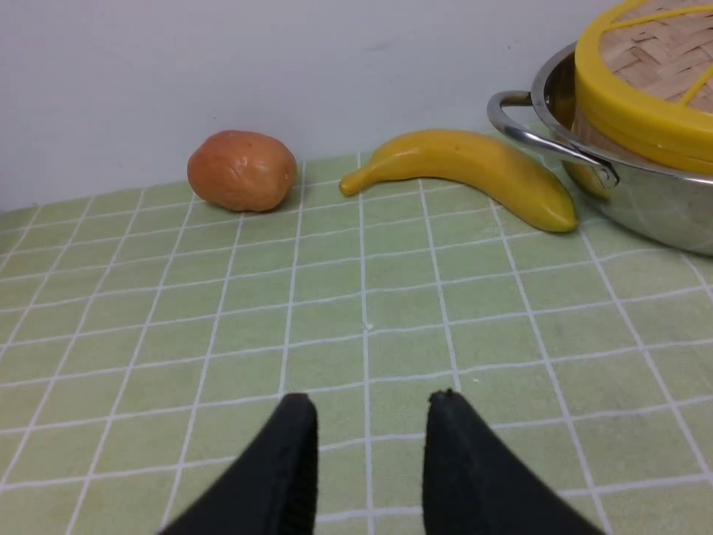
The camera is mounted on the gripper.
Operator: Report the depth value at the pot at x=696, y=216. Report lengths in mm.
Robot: 354 millimetres
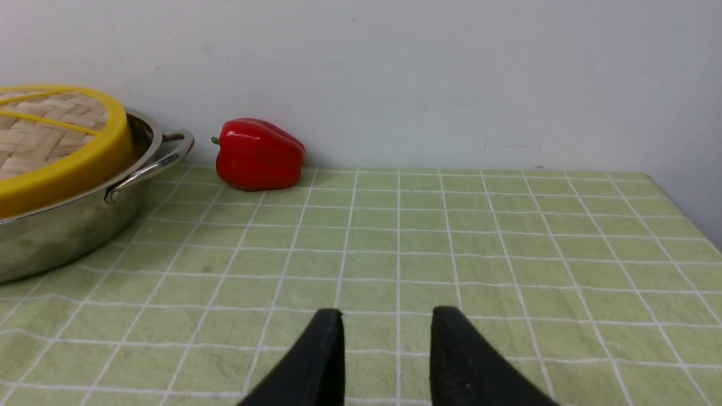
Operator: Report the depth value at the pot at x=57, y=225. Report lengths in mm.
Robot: 387 millimetres
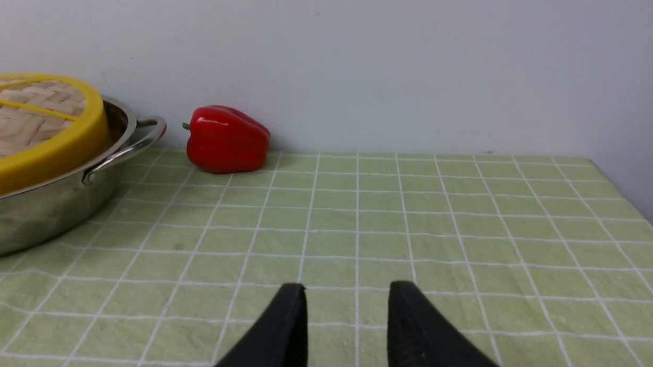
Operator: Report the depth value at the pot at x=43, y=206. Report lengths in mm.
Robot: 394 millimetres
